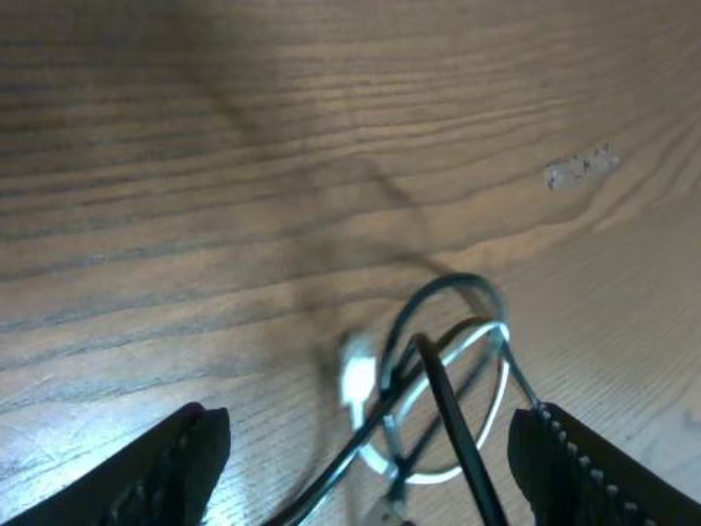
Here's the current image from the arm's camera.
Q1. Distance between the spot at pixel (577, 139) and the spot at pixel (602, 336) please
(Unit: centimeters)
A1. 13.7 centimeters

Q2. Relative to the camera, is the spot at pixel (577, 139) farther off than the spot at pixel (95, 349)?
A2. Yes

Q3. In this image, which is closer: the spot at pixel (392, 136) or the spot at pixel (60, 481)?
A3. The spot at pixel (60, 481)

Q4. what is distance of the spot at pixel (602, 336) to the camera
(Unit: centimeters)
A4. 32.2 centimeters

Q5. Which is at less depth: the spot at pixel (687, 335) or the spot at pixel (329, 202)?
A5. The spot at pixel (329, 202)

